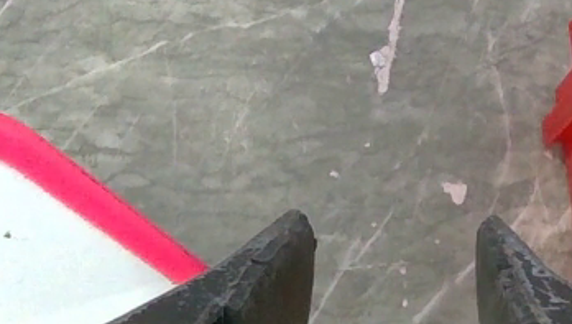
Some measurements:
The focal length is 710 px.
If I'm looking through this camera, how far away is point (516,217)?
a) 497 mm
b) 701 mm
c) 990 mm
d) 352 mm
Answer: d
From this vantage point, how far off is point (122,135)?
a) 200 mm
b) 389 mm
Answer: b
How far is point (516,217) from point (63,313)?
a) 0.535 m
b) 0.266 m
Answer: b
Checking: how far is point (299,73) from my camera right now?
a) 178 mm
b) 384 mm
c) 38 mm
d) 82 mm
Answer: b
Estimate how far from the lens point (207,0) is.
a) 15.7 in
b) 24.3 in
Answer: a
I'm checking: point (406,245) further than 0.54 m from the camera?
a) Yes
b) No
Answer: b
